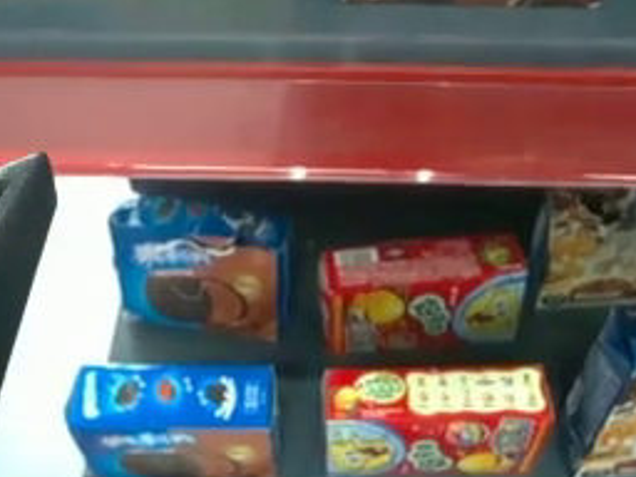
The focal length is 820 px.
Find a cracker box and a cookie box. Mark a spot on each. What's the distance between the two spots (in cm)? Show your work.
Cracker box: at (418, 421), depth: about 52.4 cm
Cookie box: at (170, 423), depth: about 51.5 cm
Offset in the image plane: about 15.9 cm
Depth offset = 52.4 - 51.5 = 0.9 cm
Straight-line distance = sqrt(offset in the image plane^2 + depth offset^2) = sqrt(15.9^2 + 0.9^2) = 15.9 cm
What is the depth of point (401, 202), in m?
0.64
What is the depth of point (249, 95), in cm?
27.1
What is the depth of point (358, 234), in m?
0.62
